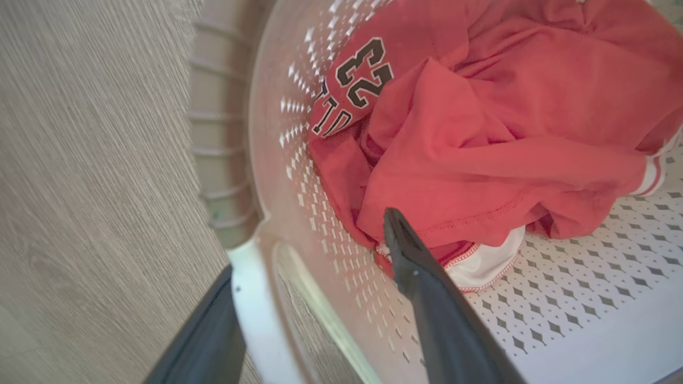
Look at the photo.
Is the point at (477, 214) more than 68 millimetres from where the picture was taken? Answer yes or no. -> yes
Is the point at (195, 186) more than 100 millimetres from where the picture was taken? Answer yes or no. -> yes
Is the point at (112, 36) more than 300 millimetres from where the picture was taken? Answer yes or no. -> no
Is the point at (593, 209) more than 100 millimetres from where the picture was taken? Answer yes or no. -> yes
Is the point at (499, 103) more than 100 millimetres from where the picture was taken? Answer yes or no. -> yes
Is the point at (382, 105) more than 220 millimetres from where the picture was taken? Answer yes or no. -> no
How far off is the point at (477, 214) from the point at (112, 36)? -> approx. 268 millimetres
